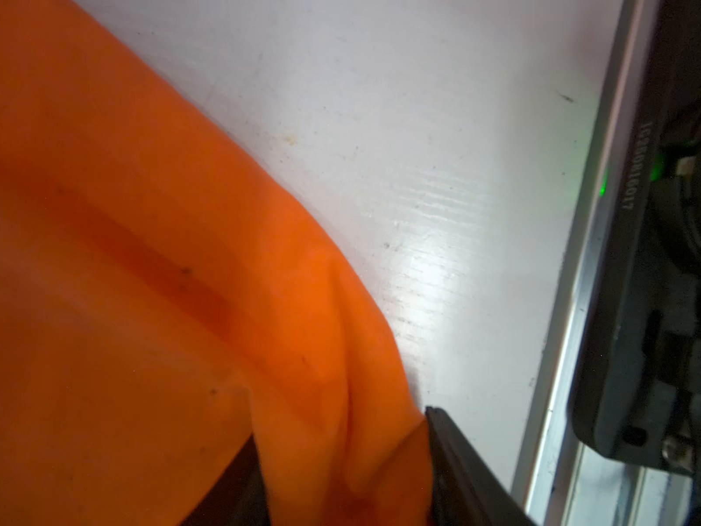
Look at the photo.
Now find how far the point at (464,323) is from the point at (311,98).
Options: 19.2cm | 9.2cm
9.2cm
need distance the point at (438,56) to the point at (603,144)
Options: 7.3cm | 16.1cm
7.3cm
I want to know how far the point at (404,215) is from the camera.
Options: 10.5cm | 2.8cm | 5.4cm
10.5cm
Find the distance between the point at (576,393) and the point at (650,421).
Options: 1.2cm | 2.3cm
2.3cm
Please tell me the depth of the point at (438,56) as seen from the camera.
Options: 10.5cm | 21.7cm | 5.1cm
10.5cm
